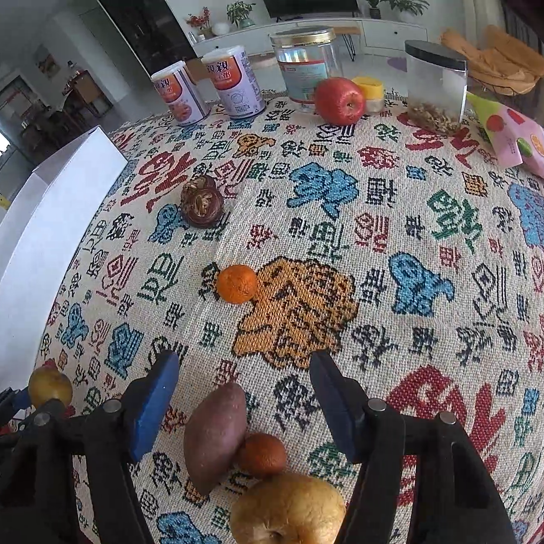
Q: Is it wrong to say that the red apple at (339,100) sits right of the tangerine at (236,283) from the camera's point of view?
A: no
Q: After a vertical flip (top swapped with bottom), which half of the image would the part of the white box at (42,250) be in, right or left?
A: left
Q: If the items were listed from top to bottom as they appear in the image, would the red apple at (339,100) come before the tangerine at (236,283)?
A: yes
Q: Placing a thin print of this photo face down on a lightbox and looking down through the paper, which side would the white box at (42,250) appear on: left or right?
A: right
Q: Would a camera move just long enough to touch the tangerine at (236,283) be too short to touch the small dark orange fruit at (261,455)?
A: no
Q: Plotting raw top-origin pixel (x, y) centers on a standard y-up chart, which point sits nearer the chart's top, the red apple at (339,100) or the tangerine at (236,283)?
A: the tangerine
